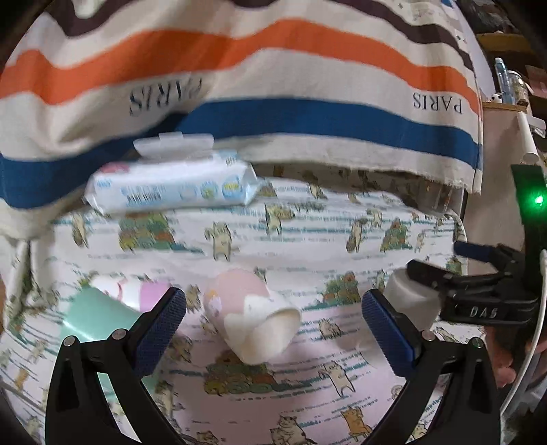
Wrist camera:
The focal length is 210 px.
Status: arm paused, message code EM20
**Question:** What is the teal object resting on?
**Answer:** The teal object is resting on a patterned cloth.

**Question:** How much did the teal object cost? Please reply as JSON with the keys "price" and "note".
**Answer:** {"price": null, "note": "The price can't be told from the photo."}

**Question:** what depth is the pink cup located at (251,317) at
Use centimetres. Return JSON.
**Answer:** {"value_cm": 18}

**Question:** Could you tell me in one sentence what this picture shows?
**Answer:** Several pastel cup-like objects lie on a patterned cloth, with black gripper fingers at the bottom and another black gripper coming in from the right.

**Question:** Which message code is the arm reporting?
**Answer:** The arm is reporting message code EM20.

